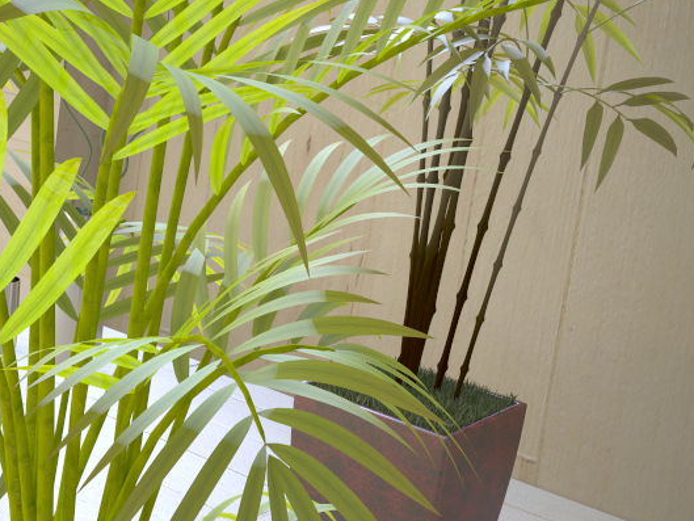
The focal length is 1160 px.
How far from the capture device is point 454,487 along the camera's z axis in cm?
130

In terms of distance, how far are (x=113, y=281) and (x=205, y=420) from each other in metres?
0.33

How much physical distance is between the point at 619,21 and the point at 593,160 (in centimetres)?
21

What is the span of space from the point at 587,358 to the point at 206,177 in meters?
0.79

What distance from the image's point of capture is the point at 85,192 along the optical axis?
40.8 inches

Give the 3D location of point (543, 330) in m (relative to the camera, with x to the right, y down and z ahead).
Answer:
(0.31, 0.11, 1.89)

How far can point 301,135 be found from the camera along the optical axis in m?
2.10

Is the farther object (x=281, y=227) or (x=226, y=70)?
(x=281, y=227)

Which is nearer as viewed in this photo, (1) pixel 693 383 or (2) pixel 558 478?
(1) pixel 693 383

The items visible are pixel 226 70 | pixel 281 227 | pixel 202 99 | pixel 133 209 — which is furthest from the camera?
pixel 133 209

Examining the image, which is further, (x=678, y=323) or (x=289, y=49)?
(x=678, y=323)

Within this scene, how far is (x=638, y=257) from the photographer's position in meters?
1.80

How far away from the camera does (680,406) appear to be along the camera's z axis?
179 centimetres

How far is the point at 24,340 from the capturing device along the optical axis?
222cm

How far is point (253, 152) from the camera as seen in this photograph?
30.7 inches

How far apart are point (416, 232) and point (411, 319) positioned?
4.1 inches

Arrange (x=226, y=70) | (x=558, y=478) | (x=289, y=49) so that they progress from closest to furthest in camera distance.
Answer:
(x=226, y=70) < (x=289, y=49) < (x=558, y=478)

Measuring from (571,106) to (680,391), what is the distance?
0.45 metres

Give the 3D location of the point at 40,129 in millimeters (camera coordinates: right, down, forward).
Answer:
(-193, -82, 714)

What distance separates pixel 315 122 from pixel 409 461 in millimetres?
920

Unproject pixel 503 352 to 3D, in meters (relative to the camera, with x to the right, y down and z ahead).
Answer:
(0.25, 0.14, 1.93)

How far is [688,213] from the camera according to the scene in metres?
1.75

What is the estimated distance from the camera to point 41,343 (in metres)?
0.74
